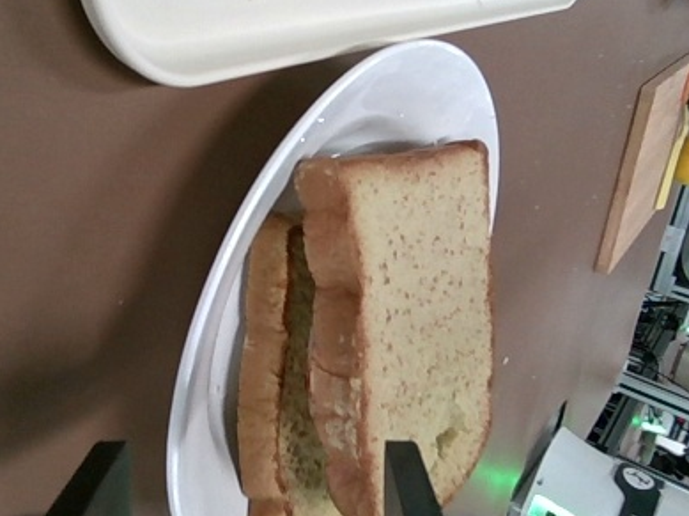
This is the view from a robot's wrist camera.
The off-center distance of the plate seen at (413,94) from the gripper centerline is 2.1 inches to the right.
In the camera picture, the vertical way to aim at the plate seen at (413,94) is up.
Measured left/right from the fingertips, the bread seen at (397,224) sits 1.7 inches to the right.
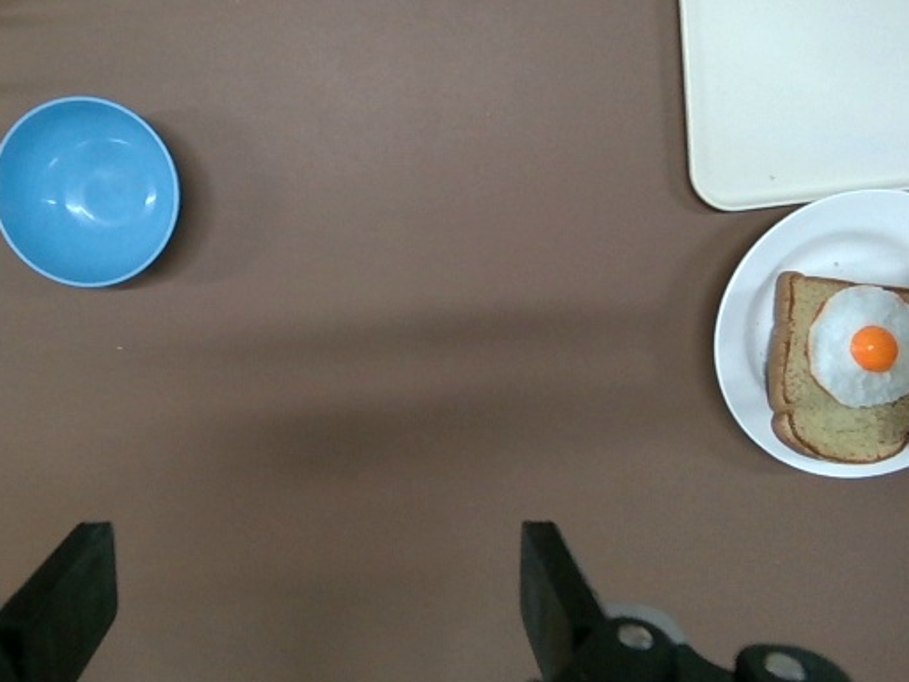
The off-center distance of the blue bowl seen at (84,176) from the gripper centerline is 8.0 inches to the left.
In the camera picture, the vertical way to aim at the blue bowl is up.
